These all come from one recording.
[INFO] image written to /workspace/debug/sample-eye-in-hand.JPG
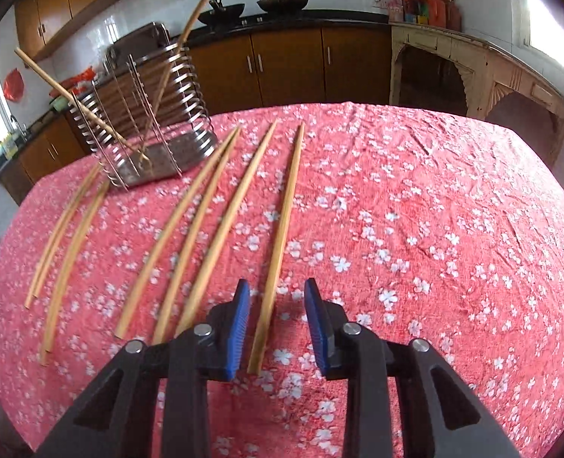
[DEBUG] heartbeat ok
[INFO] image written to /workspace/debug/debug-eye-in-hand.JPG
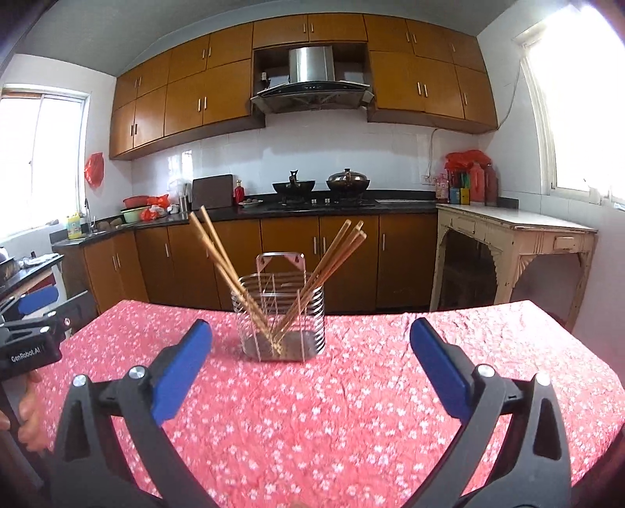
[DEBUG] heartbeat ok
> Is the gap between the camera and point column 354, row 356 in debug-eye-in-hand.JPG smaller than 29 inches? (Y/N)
Y
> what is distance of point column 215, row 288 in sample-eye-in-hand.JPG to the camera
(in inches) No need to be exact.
6
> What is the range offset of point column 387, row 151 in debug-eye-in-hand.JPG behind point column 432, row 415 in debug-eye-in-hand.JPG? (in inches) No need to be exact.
64
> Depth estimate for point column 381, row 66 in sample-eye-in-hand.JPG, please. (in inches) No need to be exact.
40
